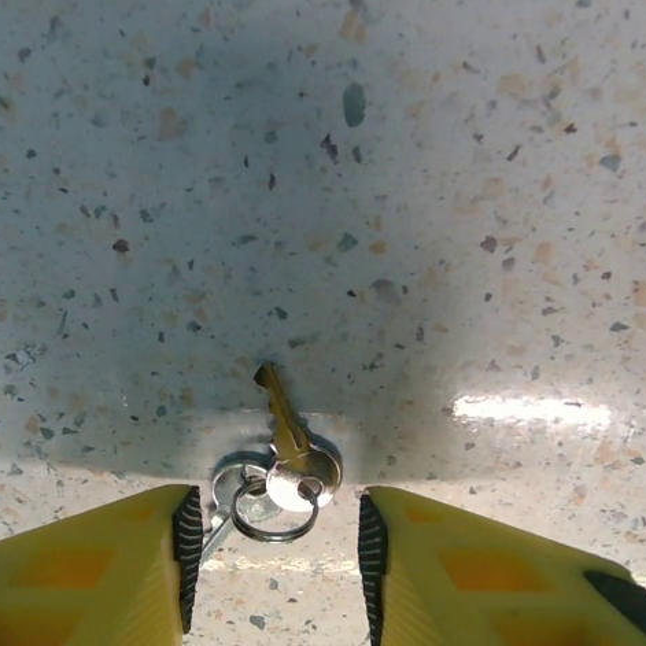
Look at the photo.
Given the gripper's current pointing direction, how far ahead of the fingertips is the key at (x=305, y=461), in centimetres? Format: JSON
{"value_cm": 0.7}
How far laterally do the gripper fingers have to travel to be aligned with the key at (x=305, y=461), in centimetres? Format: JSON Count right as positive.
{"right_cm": 0.5}
